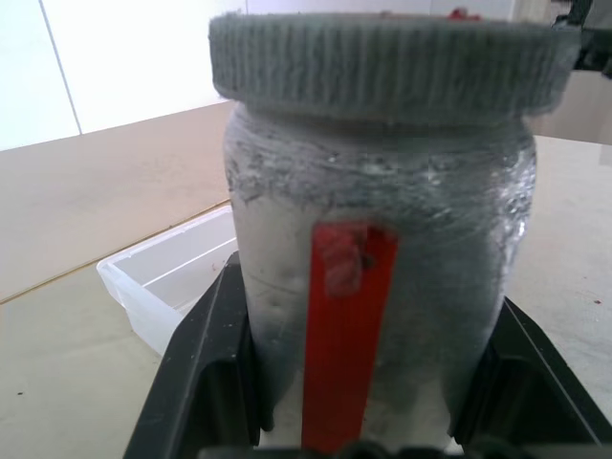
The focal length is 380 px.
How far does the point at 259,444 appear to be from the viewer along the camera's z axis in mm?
74

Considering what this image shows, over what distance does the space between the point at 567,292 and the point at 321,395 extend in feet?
0.775

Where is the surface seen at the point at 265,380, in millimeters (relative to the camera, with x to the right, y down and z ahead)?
(-8, 26, 66)

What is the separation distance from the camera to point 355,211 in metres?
0.056

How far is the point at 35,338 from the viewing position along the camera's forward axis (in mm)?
203

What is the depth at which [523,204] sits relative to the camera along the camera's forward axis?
0.060 metres

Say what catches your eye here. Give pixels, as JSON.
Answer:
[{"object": "jar", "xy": [378, 286]}]

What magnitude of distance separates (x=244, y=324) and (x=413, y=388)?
0.030m

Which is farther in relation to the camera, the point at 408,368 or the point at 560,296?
the point at 560,296

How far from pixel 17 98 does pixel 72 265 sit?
428mm

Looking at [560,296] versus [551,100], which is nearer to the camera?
[551,100]

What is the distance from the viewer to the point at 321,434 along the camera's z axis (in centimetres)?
6.4

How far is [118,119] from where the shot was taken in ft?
2.182

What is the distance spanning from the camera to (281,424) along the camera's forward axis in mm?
68

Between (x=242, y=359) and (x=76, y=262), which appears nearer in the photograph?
(x=242, y=359)

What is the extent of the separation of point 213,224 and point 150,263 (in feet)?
0.156

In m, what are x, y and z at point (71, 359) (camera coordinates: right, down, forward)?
(-0.122, 0.066, 0.190)

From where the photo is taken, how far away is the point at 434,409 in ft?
0.210
